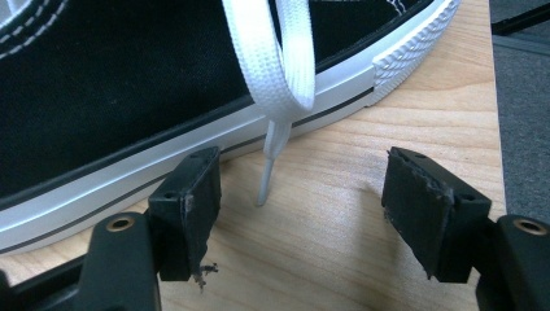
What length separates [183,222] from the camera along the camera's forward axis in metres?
0.064

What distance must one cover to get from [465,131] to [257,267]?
4.21 inches

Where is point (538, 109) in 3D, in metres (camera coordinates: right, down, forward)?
(0.865, -0.150, 0.918)

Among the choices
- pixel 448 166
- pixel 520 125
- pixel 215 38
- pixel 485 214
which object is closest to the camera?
pixel 485 214

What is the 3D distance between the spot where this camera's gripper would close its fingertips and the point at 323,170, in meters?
0.012

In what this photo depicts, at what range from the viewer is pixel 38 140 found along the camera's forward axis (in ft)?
0.270

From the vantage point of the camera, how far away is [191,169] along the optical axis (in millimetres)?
76

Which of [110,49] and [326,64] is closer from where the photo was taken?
[110,49]

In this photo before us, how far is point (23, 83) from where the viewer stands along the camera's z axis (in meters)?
0.074

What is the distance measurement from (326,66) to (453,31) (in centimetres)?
10.6

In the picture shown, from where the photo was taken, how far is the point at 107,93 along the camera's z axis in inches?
3.23

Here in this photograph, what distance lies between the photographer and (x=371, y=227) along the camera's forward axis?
105mm

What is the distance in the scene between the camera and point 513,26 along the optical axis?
106.0cm

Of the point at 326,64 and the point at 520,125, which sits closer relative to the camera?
the point at 326,64

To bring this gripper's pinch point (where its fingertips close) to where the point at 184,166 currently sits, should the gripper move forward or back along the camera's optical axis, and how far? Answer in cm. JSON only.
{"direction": "back", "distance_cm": 3.4}

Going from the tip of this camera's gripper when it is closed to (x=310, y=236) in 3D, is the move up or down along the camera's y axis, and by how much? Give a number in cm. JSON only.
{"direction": "down", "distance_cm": 2.3}

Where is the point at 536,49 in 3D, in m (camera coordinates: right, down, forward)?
(0.980, -0.395, 1.052)

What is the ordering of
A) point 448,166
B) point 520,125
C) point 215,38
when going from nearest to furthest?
point 215,38, point 448,166, point 520,125

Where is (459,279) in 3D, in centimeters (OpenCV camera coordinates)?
(4.5, 3.0, 6.8)

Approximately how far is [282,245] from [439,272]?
51 millimetres

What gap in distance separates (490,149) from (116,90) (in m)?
0.145

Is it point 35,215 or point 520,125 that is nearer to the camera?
point 35,215

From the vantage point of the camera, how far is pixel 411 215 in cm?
7.8

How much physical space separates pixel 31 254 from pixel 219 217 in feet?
0.227

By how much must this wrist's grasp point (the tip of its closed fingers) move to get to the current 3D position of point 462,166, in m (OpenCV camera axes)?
(0.069, -0.002, 0.004)

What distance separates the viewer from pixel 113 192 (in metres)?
0.101

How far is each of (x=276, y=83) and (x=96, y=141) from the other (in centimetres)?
6.3
